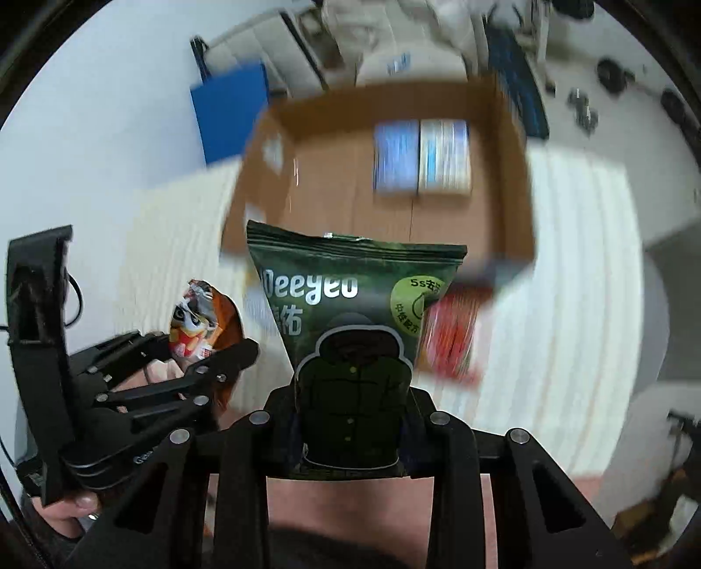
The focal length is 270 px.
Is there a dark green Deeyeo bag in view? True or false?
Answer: true
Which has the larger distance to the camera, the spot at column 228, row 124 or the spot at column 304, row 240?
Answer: the spot at column 228, row 124
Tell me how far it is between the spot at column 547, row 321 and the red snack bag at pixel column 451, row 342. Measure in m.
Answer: approx. 0.134 m
